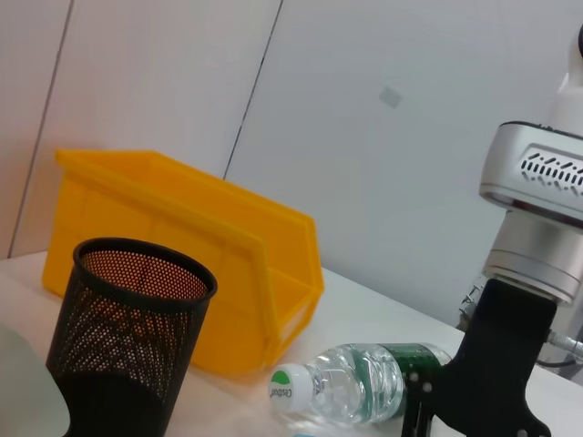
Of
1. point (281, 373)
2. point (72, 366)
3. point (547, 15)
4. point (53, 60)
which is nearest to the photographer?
point (72, 366)

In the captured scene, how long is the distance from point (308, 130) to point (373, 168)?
0.11 metres

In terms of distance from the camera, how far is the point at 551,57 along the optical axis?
28.27 inches

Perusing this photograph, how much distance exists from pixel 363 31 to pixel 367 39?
1.3 centimetres

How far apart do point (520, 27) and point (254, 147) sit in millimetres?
397

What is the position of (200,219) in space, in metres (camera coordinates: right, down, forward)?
(-0.061, -0.001, 0.404)

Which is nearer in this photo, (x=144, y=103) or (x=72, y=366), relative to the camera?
(x=72, y=366)

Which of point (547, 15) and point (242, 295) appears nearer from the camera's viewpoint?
point (242, 295)

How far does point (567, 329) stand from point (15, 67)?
2012 mm

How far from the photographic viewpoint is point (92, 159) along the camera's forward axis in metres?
0.47

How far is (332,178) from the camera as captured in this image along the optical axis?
0.82 metres

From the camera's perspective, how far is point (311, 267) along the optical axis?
1.700ft

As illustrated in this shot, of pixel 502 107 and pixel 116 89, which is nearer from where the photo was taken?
pixel 116 89

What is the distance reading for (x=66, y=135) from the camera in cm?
50.9

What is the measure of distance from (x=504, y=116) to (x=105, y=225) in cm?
54.7

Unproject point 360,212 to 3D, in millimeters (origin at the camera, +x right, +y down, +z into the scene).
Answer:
(110, -12, 812)

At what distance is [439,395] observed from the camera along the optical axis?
13.48 inches

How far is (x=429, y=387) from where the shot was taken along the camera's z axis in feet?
1.14

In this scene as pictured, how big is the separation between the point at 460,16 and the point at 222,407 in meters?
0.60

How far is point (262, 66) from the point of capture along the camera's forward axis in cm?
83.1

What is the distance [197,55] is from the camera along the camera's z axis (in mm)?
657

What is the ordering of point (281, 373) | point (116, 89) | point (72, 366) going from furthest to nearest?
point (116, 89) > point (281, 373) > point (72, 366)

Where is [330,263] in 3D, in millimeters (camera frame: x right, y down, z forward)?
(68, 64, 836)
